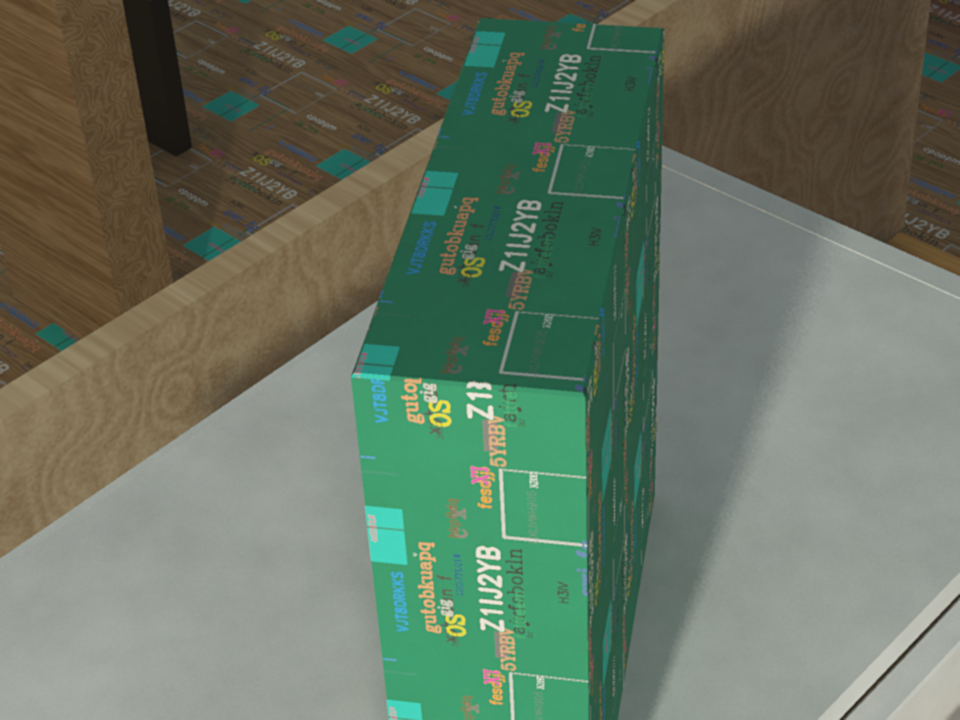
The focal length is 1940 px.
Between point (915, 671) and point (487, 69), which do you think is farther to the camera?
point (915, 671)

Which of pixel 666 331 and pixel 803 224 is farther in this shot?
pixel 803 224

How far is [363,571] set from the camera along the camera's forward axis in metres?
0.681

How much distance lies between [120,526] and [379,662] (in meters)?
0.119

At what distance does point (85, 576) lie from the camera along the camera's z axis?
2.246ft

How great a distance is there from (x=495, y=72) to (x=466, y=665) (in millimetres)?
171

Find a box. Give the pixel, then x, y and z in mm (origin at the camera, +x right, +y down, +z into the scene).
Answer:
(520, 382), at (10, 5, 457)

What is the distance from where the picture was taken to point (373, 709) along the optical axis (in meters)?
0.632

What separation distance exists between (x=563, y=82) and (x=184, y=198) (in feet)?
7.917

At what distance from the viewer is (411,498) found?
484 mm

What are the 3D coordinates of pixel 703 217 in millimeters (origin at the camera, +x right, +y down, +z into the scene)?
(96, -61, 834)

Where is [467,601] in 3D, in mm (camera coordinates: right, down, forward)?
(-3, 63, 505)

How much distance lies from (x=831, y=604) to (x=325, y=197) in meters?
0.487

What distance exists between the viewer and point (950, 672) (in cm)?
66.7

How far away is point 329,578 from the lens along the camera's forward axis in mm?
679

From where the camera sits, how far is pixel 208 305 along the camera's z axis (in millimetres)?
1010

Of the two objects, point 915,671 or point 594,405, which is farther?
point 915,671

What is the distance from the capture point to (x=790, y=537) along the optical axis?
2.246 feet
